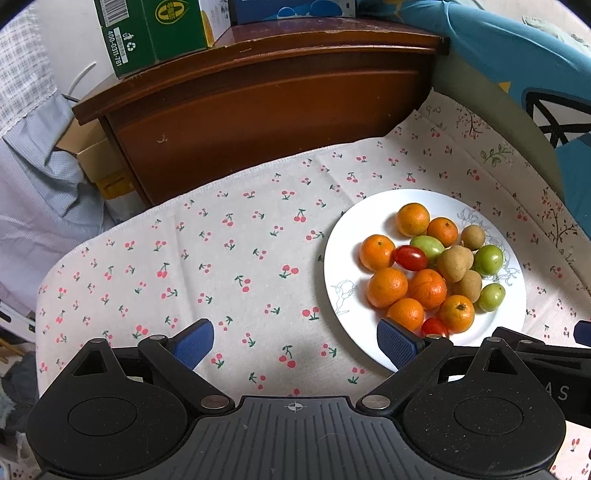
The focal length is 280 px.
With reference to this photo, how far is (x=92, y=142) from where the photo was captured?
384mm

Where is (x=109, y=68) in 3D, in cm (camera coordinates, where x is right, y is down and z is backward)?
(-47.7, -47.8, -46.0)

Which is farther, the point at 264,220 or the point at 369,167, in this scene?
the point at 369,167

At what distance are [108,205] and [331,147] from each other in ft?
1.532

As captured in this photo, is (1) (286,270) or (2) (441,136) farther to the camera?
(2) (441,136)

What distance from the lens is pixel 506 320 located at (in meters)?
0.189

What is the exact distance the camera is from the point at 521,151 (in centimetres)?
21.3

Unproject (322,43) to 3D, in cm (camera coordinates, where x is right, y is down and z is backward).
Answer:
(3.0, -23.6, -24.0)

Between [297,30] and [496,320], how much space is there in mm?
367

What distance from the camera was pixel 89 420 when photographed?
0.140 feet

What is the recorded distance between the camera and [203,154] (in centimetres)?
33.8

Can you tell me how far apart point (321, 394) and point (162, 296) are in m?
0.172

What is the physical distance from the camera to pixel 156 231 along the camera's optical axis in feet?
0.961

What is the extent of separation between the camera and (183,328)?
22.5 cm

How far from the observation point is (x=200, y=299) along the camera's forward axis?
0.788ft

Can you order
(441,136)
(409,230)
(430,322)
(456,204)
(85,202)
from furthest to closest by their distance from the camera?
(85,202)
(441,136)
(456,204)
(409,230)
(430,322)

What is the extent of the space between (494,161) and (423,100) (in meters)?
0.156
